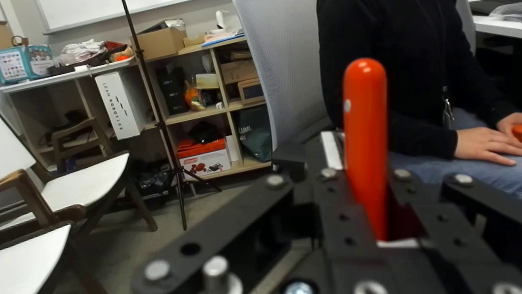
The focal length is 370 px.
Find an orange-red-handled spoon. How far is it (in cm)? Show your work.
Pixel: (366, 135)
Edge pixels: (344, 149), (387, 149)
Size in the image = 387 - 344 = 43 px
Actual size ≈ 1.4 cm
Distance = focal length × actual size / size in the image = 370 × 1.4 / 43 = 12.0 cm
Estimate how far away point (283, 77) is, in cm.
116.6
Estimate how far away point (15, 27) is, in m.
2.20
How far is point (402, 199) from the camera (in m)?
0.11
